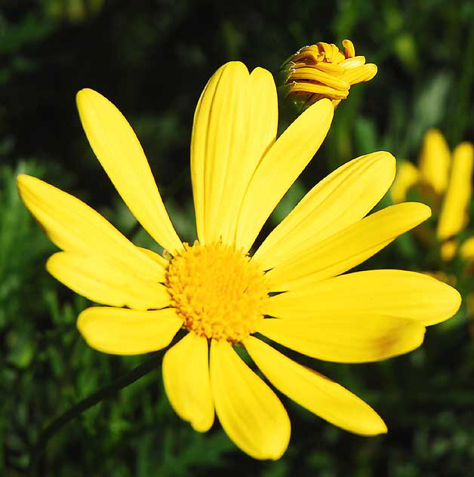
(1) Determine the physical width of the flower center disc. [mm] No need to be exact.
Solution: Looks like 15 millimeters.
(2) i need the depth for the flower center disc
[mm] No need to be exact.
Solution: 175 millimeters, roughly.
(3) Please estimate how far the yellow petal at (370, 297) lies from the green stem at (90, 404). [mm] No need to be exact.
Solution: Approximately 42 millimeters.
